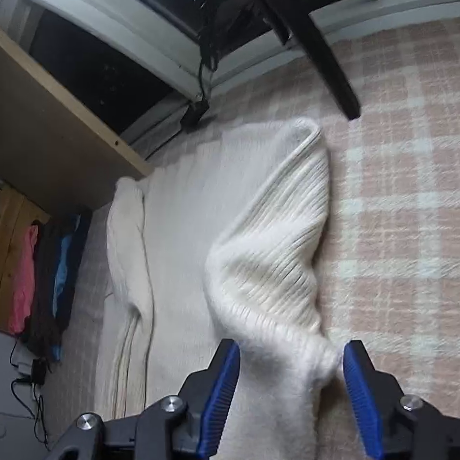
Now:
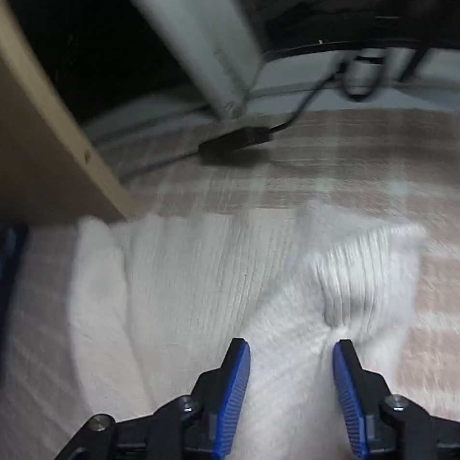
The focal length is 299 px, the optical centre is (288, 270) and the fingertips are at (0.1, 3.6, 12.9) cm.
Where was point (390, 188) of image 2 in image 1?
[269, 110]
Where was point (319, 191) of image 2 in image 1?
[235, 125]
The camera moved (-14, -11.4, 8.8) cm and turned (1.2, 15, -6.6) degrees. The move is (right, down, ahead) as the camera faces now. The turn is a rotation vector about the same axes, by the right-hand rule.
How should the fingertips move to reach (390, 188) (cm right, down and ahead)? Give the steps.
In image 1: (269, 110)
Lens distortion: large, but it mostly cancels out here
With the camera's turn undone = (269, 110) rotated by (-1.2, -15, 6.6) degrees = (207, 105)
Disparity in x = 207 − 390 = -183 px
Pixels from centre = 207 − 288 = -81 px
Depth = (focal length × move right − pixels from centre × move ahead) ÷ disparity = (299 × (-14) − (-81) × 8.8) ÷ (-183) = (-4186 − (-712.8)) ÷ (-183) = -3473.2 ÷ (-183) = 19.0 cm
Right of the camera ≈ 7.0 cm
Down from the camera ≈ -5.6 cm
From the fingertips = (right, down, depth) − fingertips = (7.0, -5.6, 19.0) − (0.1, 3.6, 12.9) = (6.9, -9.2, 6.1) cm
Would closing now pinch that exact spot? no
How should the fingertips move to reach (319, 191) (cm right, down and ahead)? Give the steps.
In image 1: (235, 125)
Lens distortion: large, but it mostly cancels out here
With the camera's turn undone = (235, 125) rotated by (-1.2, -15, 6.6) degrees = (168, 112)
Disparity in x = 168 − 319 = -151 px
Pixels from centre = 168 − 288 = -120 px
Depth = (focal length × move right − pixels from centre × move ahead) ÷ disparity = (299 × (-14) − (-120) × 8.8) ÷ (-151) = (-4186 − (-1056)) ÷ (-151) = -3130 ÷ (-151) = 20.7 cm
Right of the camera = (x − centre x) × depth ÷ focal length = (319 − 288) × 20.7 ÷ 299 = 2.1 cm
Down from the camera = (y − centre y) × depth ÷ focal length = (191 − 270) × 20.7 ÷ 299 = -5.5 cm
From the fingertips = (right, down, depth) − fingertips = (2.1, -5.5, 20.7) − (0.1, 3.6, 12.9) = (2.0, -9.1, 7.8) cm
Would closing now pinch that exact spot? no
